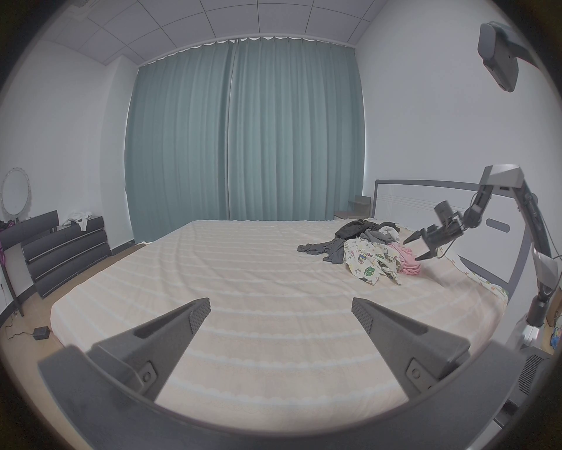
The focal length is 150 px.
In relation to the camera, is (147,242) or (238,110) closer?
(238,110)

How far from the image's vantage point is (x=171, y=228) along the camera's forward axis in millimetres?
1805

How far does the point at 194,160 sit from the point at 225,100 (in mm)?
817

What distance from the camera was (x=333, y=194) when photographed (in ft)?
5.960

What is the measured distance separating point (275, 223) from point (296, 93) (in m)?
1.572

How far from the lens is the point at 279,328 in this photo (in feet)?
1.118

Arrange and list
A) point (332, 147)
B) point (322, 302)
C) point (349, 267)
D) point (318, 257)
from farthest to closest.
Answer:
point (332, 147)
point (318, 257)
point (349, 267)
point (322, 302)

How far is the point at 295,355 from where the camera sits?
265 mm

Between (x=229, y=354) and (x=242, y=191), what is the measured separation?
5.366 ft

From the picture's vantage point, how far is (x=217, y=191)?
5.526 ft

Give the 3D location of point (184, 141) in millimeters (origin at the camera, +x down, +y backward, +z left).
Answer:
(-1015, -1519, 1181)

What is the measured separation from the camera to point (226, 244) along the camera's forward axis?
0.890 m

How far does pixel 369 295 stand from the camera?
0.438 m

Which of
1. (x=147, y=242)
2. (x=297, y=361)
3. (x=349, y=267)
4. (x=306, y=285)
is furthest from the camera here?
(x=147, y=242)

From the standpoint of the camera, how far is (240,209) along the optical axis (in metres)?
1.759

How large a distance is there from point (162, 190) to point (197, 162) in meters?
0.639

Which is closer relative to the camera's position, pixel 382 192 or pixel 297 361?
pixel 297 361

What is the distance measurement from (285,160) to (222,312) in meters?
1.621

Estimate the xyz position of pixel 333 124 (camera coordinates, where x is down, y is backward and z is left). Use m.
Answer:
(-1.207, -1.569, -0.642)

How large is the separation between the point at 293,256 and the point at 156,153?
2.174m

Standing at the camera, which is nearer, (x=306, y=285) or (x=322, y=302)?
(x=322, y=302)

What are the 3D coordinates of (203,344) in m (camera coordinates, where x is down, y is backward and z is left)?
(0.278, -0.269, 0.178)

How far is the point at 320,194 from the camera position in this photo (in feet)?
5.813
